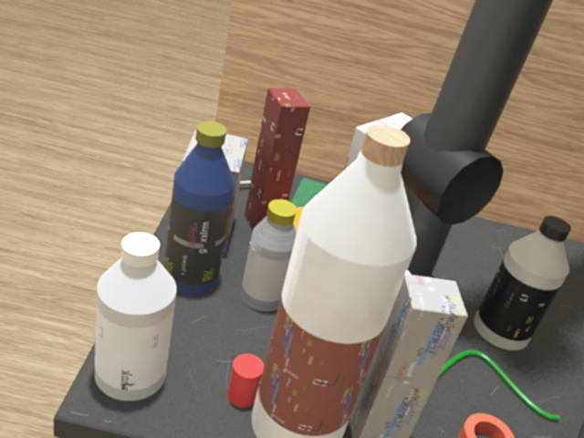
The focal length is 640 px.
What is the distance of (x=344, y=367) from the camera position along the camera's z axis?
1.655 ft

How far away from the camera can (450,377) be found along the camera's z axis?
0.697 meters

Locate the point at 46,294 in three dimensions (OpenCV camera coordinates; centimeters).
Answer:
(-65.7, 20.1, 171.4)

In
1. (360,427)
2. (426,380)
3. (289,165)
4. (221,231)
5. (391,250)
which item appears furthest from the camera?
(289,165)

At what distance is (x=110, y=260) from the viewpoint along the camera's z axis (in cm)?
187.2

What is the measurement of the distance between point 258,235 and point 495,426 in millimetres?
304

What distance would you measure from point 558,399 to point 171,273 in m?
0.448

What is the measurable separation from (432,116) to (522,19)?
0.408 feet

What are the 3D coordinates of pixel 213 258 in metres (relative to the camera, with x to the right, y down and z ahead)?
(-0.086, 0.044, 0.704)

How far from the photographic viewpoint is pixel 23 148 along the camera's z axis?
2256 millimetres

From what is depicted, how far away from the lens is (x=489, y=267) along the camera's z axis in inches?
34.69

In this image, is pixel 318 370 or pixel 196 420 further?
pixel 196 420

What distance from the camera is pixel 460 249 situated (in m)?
0.904

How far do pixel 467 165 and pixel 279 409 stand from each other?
28.5 centimetres

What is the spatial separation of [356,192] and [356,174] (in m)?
0.013

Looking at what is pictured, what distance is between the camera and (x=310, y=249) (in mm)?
459

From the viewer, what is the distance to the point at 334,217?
447 mm

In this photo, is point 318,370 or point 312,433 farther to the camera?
point 312,433

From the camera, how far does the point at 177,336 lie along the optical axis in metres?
0.669

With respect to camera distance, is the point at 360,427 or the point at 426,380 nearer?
the point at 426,380

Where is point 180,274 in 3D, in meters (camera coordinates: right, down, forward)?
(-0.123, 0.061, 0.707)

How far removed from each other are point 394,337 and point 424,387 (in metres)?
0.057

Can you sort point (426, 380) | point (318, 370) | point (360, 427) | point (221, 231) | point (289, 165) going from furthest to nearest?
1. point (289, 165)
2. point (221, 231)
3. point (360, 427)
4. point (426, 380)
5. point (318, 370)
